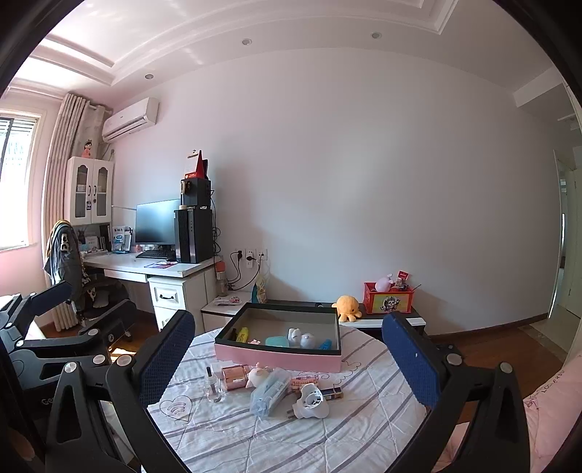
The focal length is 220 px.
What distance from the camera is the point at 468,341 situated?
1389mm

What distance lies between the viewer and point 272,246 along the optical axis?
166.7 centimetres

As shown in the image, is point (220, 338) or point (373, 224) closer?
point (220, 338)

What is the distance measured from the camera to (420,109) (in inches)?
52.80

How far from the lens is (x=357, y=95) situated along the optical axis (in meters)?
1.426

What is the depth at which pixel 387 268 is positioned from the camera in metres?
1.547

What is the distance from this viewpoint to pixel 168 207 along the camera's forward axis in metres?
1.608

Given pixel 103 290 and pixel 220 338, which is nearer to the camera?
pixel 220 338

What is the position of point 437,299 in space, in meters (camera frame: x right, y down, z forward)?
(1.230, 0.410, 1.499)

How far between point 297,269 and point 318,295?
0.840 ft

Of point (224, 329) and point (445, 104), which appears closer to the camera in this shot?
point (224, 329)

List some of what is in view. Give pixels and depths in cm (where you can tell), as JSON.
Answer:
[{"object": "blue highlighter", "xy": [325, 344]}, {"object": "pink-sided box", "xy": [276, 358], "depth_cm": 43.9}, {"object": "rose-gold cylinder", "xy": [235, 377], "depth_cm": 36.7}, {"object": "low dark cabinet", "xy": [382, 320]}, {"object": "white plug", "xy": [309, 400], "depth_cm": 31.3}, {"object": "yellow highlighter", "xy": [243, 334], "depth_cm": 56.2}]

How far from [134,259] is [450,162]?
2743 millimetres

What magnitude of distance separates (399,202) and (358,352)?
1331 mm

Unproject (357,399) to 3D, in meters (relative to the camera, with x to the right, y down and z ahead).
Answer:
(0.131, 0.276, 0.330)

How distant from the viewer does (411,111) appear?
1.361m

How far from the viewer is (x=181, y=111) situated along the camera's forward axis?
1677 millimetres

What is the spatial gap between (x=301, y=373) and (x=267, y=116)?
1753mm
